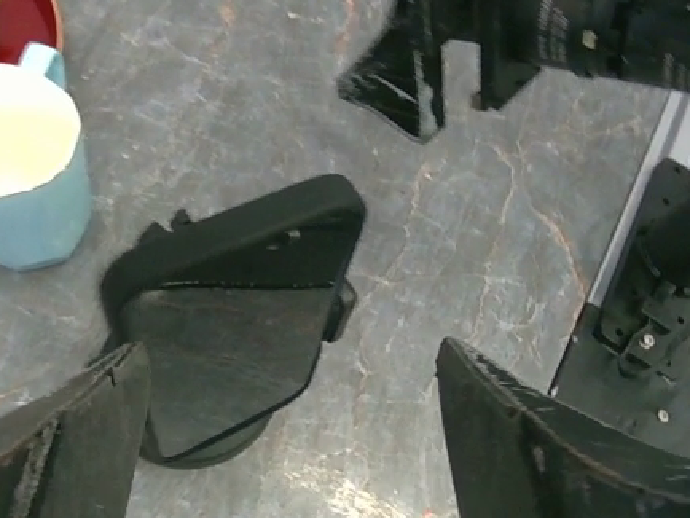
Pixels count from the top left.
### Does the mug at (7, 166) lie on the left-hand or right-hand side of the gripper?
left

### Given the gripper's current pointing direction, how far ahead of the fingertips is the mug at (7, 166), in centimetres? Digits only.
15.7

